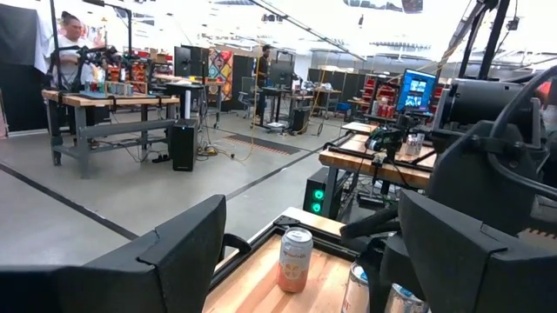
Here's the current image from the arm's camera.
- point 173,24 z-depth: 18.0 ft
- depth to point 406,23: 17.0 ft
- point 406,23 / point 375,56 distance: 2.6 ft
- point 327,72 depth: 19.8 ft
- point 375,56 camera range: 18.5 ft
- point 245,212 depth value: 9.1 ft
